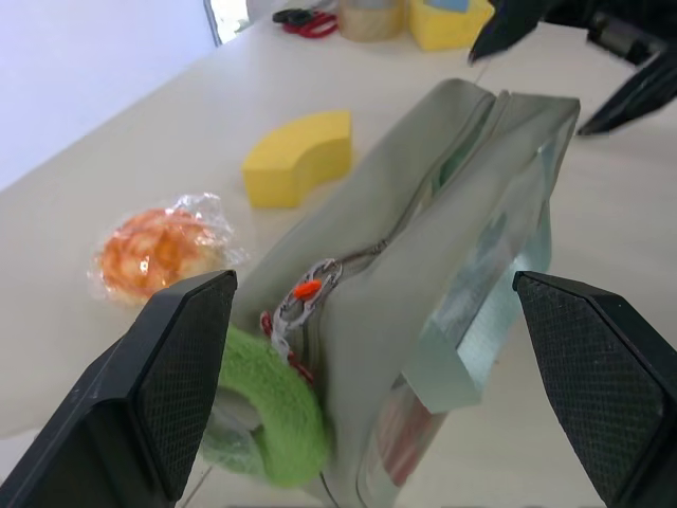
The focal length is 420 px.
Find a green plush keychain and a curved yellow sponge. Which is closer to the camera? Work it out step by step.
Green plush keychain: pixel (290, 439), depth ≈ 13.6 cm
Curved yellow sponge: pixel (304, 153), depth ≈ 38.1 cm
Comparison: 13.6 < 38.1
Closer to the camera: green plush keychain
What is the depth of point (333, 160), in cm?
40.9
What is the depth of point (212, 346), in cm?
8.5
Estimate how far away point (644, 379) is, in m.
0.061
